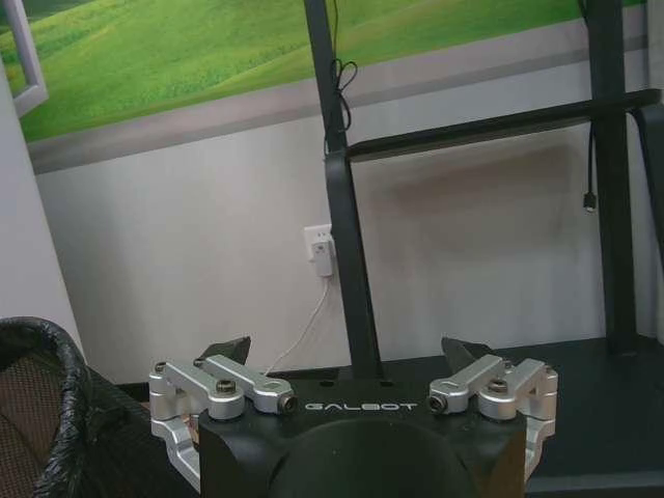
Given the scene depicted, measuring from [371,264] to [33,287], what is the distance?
2.353 ft

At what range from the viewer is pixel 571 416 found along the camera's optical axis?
68.1 cm

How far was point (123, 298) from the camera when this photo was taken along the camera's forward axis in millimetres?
1133

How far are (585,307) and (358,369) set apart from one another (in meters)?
0.602

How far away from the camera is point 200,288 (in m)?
1.090

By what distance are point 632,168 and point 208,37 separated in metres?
0.988

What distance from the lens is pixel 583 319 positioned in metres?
0.946

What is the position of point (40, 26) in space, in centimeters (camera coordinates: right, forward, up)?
(-71.7, 101.6, 57.0)

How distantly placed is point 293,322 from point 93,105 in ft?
2.487

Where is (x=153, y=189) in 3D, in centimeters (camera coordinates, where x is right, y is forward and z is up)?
(-45.1, 105.5, 16.5)

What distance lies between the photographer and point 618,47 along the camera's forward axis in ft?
2.390

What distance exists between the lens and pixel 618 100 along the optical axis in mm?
592

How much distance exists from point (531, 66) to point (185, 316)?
1.040 metres

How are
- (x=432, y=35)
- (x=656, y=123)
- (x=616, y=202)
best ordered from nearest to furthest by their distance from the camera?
(x=656, y=123) < (x=616, y=202) < (x=432, y=35)

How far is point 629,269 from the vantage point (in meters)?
0.808

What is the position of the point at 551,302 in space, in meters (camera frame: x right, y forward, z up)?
(0.531, 0.951, -0.118)

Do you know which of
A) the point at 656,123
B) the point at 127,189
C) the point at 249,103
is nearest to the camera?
the point at 656,123

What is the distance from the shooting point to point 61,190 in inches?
43.16

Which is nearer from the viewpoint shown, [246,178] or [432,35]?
[432,35]

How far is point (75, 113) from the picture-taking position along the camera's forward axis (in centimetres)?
104.7

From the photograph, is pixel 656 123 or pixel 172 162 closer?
pixel 656 123

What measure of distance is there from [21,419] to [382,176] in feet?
2.633
